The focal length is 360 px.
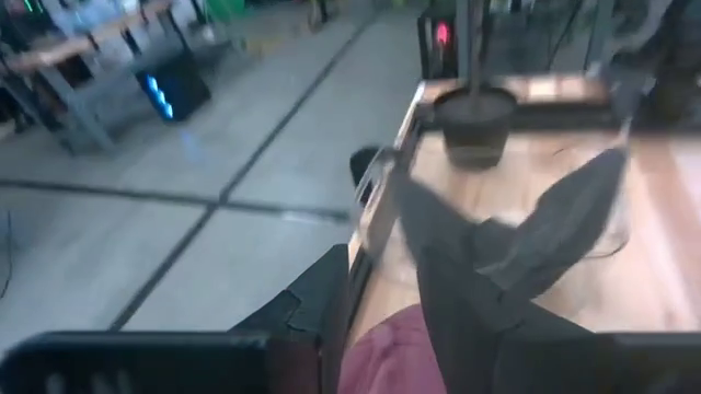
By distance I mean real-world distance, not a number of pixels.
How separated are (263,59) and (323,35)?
2.531 feet

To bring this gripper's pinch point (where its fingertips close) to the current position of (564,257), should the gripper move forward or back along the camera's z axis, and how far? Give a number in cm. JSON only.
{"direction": "forward", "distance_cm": 13.5}

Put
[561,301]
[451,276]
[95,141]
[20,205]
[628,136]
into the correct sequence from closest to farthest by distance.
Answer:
1. [451,276]
2. [561,301]
3. [628,136]
4. [20,205]
5. [95,141]

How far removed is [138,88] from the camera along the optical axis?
3263mm

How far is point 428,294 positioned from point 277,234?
176.2 cm

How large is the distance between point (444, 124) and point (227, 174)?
2.078 meters

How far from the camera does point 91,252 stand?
2035mm

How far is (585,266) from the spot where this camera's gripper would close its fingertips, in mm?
377

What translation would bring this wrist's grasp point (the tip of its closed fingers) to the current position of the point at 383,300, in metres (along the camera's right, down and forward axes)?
(0.026, 0.098, 0.306)

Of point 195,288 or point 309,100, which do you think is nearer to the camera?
point 195,288

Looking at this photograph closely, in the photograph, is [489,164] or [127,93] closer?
[489,164]

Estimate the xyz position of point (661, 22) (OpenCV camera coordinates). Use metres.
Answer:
(0.408, -0.236, 0.466)

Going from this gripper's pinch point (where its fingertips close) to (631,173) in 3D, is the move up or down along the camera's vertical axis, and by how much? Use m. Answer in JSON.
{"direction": "up", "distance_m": 0.056}

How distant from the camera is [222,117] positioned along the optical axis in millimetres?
3070

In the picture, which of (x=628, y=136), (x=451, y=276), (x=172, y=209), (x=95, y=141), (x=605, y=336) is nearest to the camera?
(x=605, y=336)

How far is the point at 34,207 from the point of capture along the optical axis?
8.439 feet

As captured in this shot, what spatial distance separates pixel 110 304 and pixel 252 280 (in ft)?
2.405

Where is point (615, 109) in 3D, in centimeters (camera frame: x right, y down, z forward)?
(41.1, -14.2, 55.0)

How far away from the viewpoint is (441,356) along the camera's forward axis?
0.086 m

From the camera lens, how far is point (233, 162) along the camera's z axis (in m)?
2.448

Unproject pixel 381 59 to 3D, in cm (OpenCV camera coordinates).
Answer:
(26.6, -129.9, 326.0)

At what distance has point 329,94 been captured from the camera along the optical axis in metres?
2.942

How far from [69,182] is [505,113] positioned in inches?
131.41

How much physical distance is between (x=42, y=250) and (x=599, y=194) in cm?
284.6

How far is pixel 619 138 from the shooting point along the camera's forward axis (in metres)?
0.528

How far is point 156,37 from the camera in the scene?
10.807 feet
